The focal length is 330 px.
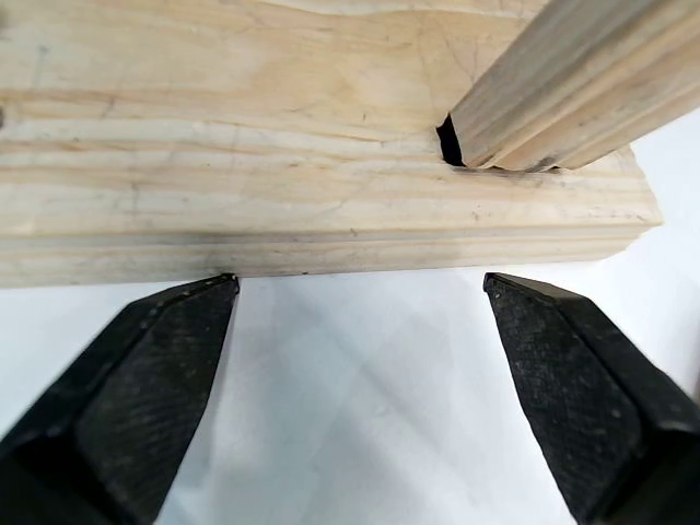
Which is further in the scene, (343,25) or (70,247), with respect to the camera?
(343,25)

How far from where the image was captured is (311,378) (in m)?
0.100

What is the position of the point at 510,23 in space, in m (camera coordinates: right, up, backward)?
(0.061, 0.099, -0.131)

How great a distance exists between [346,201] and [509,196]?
0.052m

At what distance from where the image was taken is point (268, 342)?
3.97 inches

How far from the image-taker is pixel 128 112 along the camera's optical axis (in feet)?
0.278

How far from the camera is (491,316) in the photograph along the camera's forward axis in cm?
12.0

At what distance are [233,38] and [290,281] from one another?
2.95 inches

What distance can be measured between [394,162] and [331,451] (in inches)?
3.34

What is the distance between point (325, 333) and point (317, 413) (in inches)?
0.94

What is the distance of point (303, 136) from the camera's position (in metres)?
0.093

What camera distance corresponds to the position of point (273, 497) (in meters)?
0.087

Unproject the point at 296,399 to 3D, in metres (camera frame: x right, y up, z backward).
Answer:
(-0.017, -0.037, -0.097)

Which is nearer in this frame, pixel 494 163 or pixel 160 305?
pixel 160 305

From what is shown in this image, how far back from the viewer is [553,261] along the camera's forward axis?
5.26 inches

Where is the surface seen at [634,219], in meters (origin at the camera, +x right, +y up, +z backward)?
(0.096, 0.019, -0.114)

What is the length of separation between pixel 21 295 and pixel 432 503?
129 millimetres

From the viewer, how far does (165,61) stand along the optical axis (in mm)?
92

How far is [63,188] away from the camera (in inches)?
2.98

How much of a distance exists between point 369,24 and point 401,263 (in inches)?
3.24
